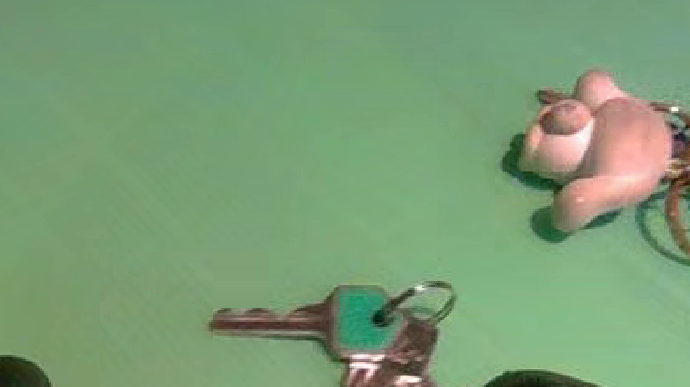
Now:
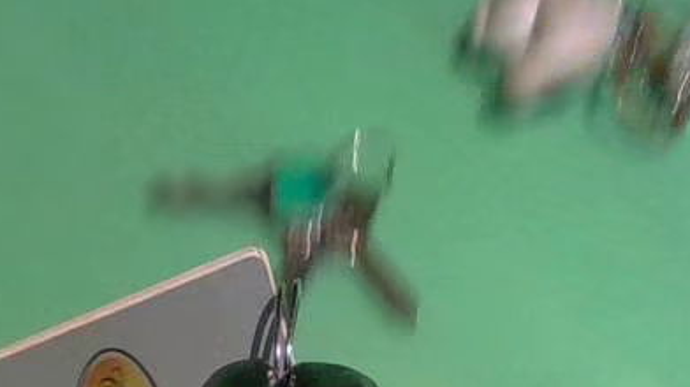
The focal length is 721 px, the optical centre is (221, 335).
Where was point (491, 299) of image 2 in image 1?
out of view
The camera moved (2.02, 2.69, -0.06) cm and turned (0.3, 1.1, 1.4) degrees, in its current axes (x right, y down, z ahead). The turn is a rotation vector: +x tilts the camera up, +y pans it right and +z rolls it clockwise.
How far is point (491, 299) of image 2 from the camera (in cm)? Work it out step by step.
In image 1: out of view, so can't triangulate
Depth by eye: about 17.6 cm
